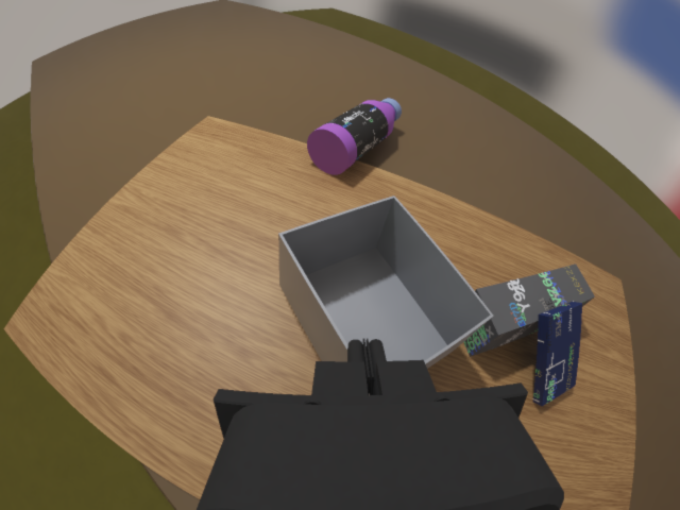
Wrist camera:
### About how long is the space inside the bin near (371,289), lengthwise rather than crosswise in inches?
Roughly 4.0 in

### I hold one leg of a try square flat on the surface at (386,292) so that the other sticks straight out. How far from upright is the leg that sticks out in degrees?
Roughly 0°

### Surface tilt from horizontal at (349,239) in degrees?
Roughly 90°

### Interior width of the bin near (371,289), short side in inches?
Roughly 3.3 in

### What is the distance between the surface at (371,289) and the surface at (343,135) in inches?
Roughly 5.6 in

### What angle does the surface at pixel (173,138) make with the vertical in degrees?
Roughly 87°

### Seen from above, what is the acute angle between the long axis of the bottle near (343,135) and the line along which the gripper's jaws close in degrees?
Roughly 56°

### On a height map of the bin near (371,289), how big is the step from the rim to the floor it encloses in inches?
Roughly 2.2 in

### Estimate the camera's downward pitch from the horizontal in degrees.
Roughly 53°

